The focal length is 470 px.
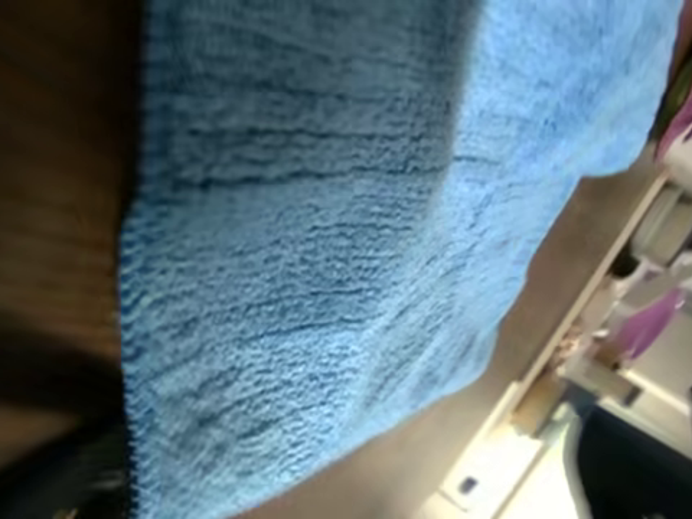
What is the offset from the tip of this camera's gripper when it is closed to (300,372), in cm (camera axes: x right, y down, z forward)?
(-1.2, -0.7, 1.8)

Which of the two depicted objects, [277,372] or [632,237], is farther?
[632,237]

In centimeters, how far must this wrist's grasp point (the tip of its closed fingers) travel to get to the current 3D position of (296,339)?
2.4

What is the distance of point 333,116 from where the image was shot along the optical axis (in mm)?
90

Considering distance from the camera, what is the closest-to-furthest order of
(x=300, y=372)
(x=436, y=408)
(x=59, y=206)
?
(x=59, y=206) → (x=300, y=372) → (x=436, y=408)

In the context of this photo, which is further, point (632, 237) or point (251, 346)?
point (632, 237)

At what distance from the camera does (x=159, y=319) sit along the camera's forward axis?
0.08 meters

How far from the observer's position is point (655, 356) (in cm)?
278.1

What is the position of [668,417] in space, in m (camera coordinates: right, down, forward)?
(1.994, 0.978, 2.826)

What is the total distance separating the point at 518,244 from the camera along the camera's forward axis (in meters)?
0.27

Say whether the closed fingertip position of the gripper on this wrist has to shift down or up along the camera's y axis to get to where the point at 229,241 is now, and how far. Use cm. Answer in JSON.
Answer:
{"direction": "up", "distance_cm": 3.7}

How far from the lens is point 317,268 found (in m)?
0.10

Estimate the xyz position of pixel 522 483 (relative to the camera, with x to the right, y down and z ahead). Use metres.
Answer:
(1.256, 1.594, 3.277)

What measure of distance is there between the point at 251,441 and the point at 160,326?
4.2cm

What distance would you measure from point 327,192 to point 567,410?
4.667ft

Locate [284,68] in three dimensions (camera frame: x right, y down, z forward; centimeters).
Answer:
(-1.0, -3.1, 7.6)

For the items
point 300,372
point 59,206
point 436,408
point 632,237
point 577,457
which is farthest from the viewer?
point 632,237

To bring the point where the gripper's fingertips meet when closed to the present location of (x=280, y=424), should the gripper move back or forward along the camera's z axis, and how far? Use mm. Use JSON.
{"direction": "forward", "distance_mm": 18}

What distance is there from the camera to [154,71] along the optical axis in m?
0.06

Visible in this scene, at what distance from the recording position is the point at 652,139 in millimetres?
486

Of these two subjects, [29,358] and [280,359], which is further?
[280,359]

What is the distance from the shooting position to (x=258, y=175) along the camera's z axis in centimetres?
8.2

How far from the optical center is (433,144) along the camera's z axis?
11.9 cm

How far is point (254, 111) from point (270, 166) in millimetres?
10

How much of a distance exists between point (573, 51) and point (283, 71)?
121 mm

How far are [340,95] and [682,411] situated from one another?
352.7cm
